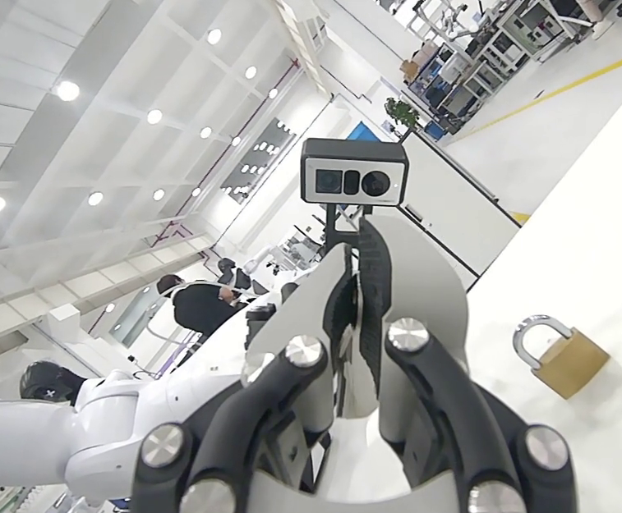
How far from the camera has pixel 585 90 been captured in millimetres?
2772

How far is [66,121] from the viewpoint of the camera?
13.903 ft

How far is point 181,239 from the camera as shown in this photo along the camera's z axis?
22.906ft

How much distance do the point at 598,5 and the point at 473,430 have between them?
5.004m

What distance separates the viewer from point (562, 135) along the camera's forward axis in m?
2.587

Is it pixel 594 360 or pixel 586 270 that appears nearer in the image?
pixel 594 360

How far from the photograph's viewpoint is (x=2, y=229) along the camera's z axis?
14.626 feet

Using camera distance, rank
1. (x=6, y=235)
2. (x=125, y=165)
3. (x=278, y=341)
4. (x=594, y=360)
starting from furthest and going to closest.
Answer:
1. (x=125, y=165)
2. (x=6, y=235)
3. (x=594, y=360)
4. (x=278, y=341)

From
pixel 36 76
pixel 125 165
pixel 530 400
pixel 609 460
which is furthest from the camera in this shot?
pixel 125 165

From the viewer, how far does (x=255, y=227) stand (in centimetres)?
627.6

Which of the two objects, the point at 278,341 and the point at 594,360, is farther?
the point at 594,360

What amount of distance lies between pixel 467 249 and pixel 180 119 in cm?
478.7

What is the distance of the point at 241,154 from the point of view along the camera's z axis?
260.23 inches

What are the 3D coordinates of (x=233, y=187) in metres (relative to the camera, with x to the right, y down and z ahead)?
(-1.214, -1.189, 6.744)

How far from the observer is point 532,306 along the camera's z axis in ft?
1.213

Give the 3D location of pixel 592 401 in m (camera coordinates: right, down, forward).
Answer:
(0.188, 0.097, 0.241)

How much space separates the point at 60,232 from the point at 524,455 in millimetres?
6111

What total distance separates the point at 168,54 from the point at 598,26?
465.5 centimetres

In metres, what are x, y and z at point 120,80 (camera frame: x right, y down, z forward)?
(-2.072, -1.958, 4.373)

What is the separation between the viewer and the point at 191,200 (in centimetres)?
683.0

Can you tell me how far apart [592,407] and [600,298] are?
3.87 inches

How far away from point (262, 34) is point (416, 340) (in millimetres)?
6530

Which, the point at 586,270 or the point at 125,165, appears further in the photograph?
the point at 125,165
